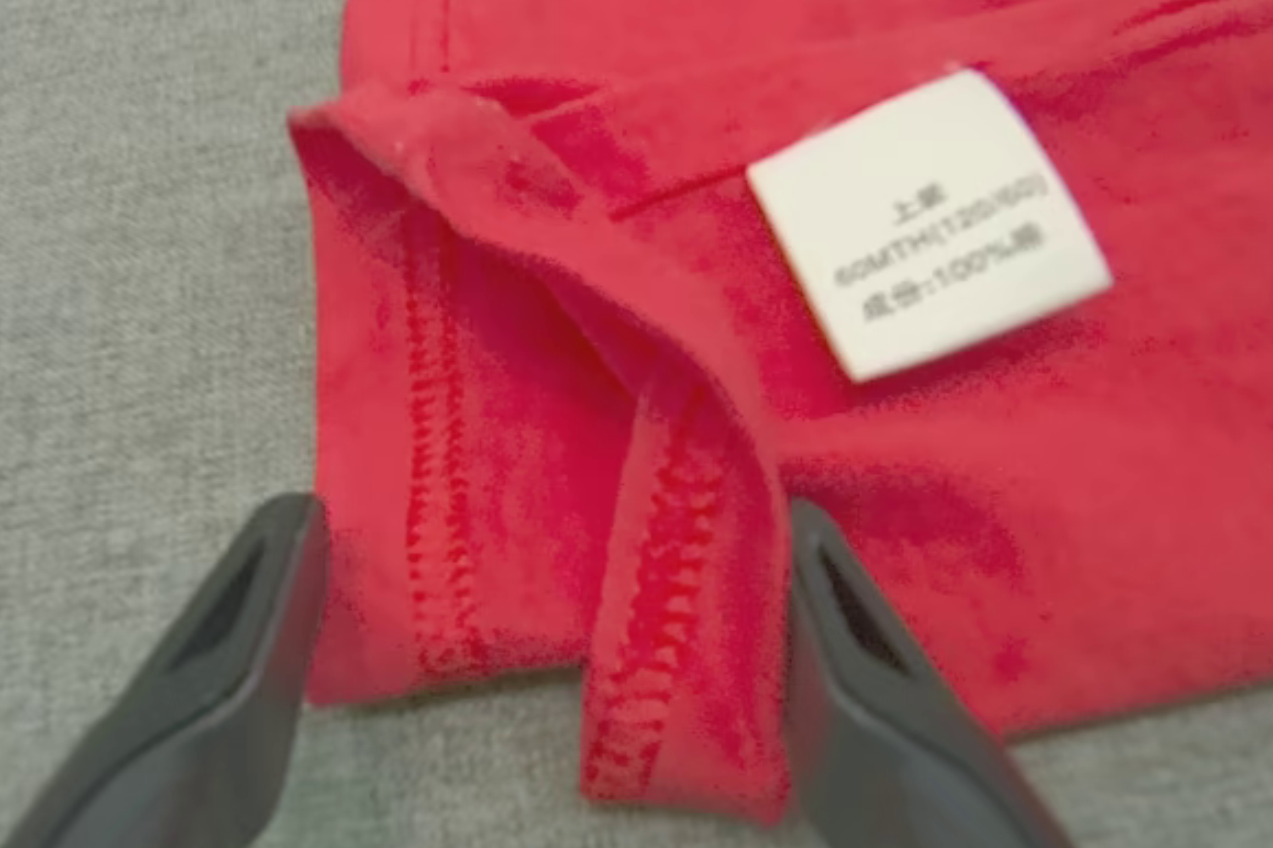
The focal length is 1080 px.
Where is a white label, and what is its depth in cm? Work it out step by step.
Location: (915, 198)
Edges: (802, 287), (1052, 167)
Size in the image = sqrt((1052 - 802)^2 + (287 - 167)^2) = 277 px
Physical size: about 2.6 cm
Distance = focal length * physical size / size in the image = 1080 * 2.6 / 277 = 10.1 cm
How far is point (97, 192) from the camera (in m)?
0.15
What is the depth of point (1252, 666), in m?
0.10
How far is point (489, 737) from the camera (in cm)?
10.5
